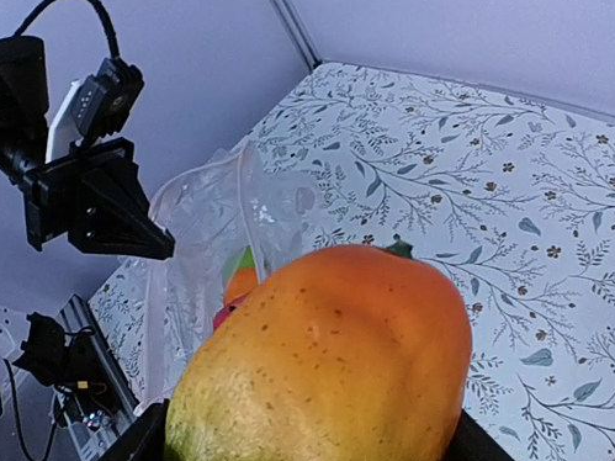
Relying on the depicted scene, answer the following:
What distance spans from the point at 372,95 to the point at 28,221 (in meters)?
0.618

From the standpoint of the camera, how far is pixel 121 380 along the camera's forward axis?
1.877ft

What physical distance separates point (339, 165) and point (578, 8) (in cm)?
42.5

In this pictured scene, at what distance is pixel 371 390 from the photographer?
0.224 feet

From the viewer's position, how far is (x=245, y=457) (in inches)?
2.56

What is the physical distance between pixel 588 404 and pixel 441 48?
57.4 cm

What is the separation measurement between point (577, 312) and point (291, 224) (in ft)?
1.326

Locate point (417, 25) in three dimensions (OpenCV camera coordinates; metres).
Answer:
(0.188, -0.343, 0.634)

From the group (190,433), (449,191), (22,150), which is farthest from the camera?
(449,191)

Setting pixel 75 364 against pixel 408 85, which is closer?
pixel 75 364

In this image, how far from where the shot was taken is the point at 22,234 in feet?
2.160

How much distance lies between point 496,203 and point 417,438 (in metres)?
0.477

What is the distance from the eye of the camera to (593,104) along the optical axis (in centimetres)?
49.8

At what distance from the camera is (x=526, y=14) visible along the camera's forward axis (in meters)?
0.470

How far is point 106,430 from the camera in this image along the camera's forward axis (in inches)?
20.53

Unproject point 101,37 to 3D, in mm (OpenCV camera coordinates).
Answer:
(-356, -330, 613)

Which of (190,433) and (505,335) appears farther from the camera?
(505,335)

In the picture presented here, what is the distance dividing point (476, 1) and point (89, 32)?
62.6 centimetres

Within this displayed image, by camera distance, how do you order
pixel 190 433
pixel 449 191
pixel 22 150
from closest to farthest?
pixel 190 433
pixel 22 150
pixel 449 191

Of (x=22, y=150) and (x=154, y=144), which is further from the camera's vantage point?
(x=154, y=144)

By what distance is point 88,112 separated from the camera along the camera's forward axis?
23.4 centimetres

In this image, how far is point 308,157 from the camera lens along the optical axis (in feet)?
2.284

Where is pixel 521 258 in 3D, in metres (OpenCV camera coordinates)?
(0.242, 0.034, 0.433)
